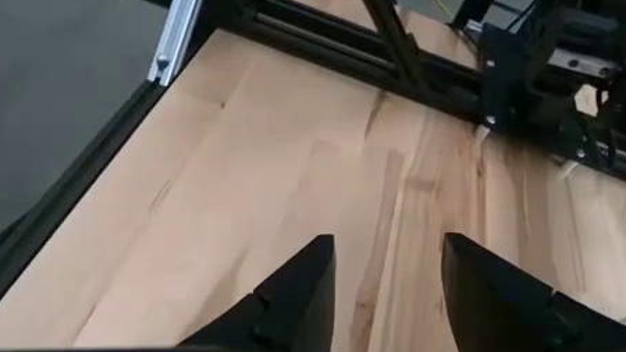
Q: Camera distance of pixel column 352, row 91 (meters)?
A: 0.486 meters.
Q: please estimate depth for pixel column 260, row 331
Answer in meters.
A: 0.062 meters.
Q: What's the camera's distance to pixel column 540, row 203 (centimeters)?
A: 44.2 centimeters.
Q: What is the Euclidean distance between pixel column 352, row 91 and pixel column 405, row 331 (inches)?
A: 10.3 inches.
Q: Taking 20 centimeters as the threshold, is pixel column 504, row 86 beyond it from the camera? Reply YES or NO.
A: YES.
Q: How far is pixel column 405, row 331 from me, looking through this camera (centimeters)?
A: 32.6 centimeters.
